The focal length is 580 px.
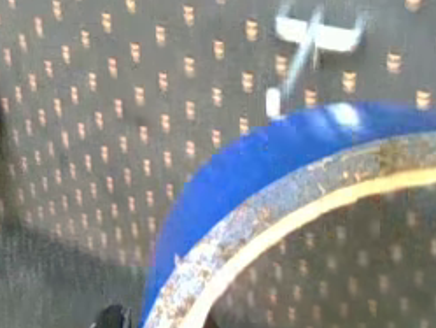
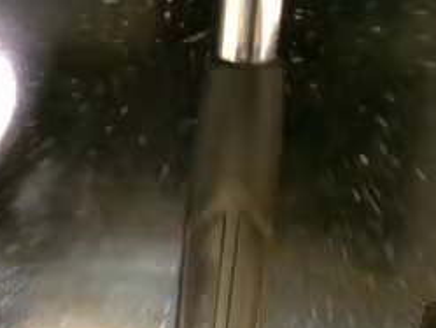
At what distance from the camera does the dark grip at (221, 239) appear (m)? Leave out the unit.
0.106
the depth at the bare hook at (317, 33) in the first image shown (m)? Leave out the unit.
0.212
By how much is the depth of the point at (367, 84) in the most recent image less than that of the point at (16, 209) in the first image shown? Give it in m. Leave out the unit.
0.307
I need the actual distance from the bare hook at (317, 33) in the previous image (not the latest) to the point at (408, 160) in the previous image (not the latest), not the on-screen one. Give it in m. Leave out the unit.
0.142
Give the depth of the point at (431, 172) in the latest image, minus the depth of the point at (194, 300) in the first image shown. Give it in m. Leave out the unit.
0.040
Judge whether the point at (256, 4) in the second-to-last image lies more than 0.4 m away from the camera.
no
